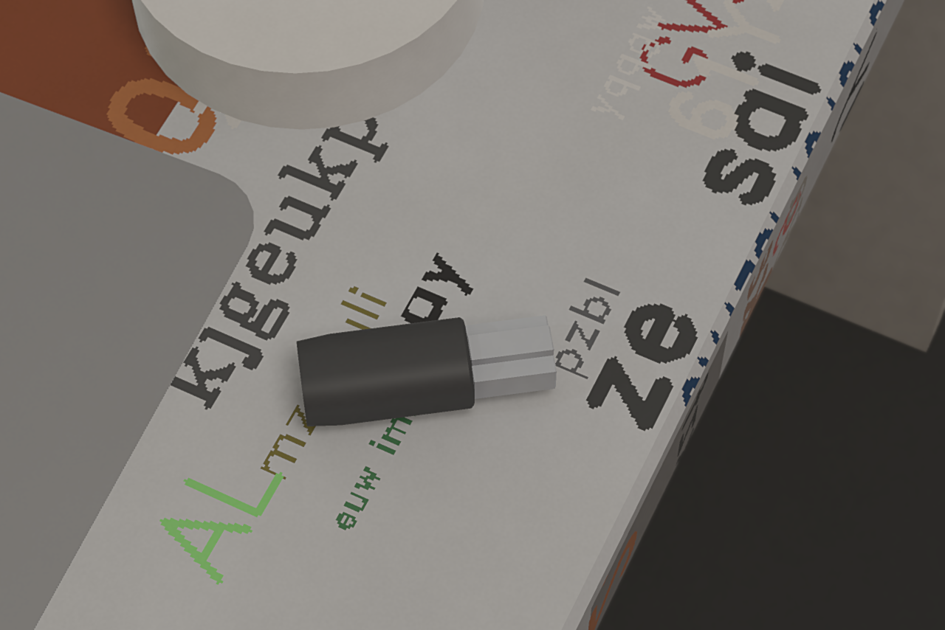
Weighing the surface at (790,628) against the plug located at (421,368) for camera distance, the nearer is the plug located at (421,368).
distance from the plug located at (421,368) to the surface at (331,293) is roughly 3 cm
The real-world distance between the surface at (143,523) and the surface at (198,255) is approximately 6 cm.
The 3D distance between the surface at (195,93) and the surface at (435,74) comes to 5 cm.
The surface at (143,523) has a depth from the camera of 42 cm.
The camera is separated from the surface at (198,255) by 44 cm.
